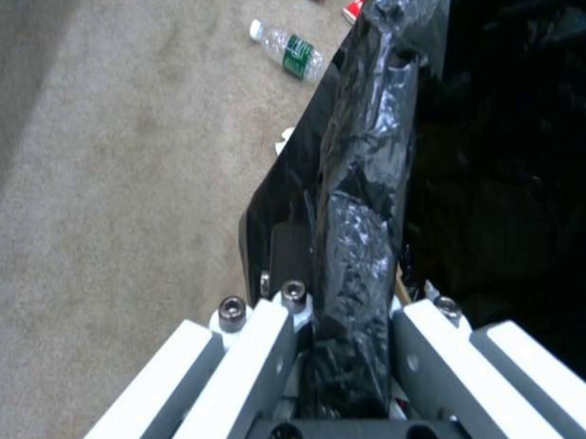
How far off is the bottle at <289, 49> from whoever took this picture?
=> Roughly 67.0 centimetres
Who's farther from the camera here, the point at <97, 310> or the point at <176, 171>?
=> The point at <176, 171>
